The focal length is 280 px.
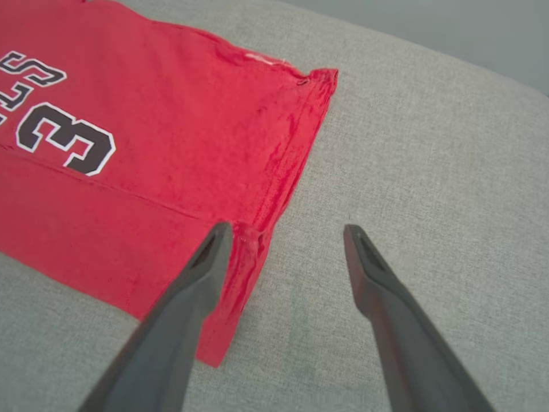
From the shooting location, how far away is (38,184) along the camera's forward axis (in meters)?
0.209

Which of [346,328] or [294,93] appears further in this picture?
[294,93]

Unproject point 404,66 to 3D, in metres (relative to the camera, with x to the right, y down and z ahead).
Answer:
(0.135, -0.145, 0.288)

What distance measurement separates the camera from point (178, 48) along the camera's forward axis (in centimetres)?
25.5

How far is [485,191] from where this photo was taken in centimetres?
24.3

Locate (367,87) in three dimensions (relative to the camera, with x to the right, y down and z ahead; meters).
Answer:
(0.089, -0.115, 0.269)

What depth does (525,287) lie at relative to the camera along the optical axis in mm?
220

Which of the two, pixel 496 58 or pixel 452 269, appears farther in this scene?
pixel 496 58

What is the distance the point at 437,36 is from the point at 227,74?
42.1 centimetres

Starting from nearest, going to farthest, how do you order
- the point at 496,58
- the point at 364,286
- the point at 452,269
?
the point at 364,286 → the point at 452,269 → the point at 496,58

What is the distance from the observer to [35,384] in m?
0.183

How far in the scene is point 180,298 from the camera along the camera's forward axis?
2.80 inches

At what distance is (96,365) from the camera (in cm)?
18.6

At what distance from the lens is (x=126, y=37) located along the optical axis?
254 mm

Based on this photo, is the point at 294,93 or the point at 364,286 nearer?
the point at 364,286

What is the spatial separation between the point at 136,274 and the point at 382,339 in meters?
0.175

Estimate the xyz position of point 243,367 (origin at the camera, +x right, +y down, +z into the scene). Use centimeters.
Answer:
(-2.1, 10.9, 19.0)

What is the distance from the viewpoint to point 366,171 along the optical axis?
0.236 m

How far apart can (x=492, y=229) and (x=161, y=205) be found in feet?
0.886

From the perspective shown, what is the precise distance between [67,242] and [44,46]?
19.0 centimetres

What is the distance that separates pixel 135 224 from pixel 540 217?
342mm

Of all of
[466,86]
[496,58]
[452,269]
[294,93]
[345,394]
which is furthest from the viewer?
[496,58]

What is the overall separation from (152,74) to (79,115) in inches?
2.77
